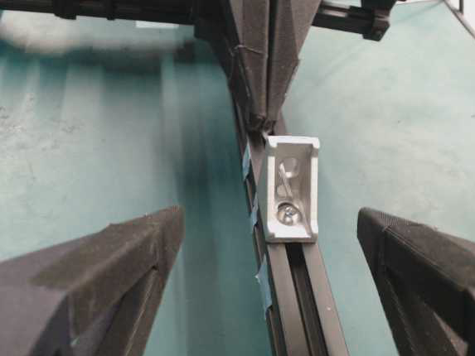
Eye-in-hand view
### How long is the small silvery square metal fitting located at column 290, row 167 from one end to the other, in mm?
That's around 38 mm.

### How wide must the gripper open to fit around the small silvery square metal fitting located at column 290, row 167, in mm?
I'd say 22 mm.

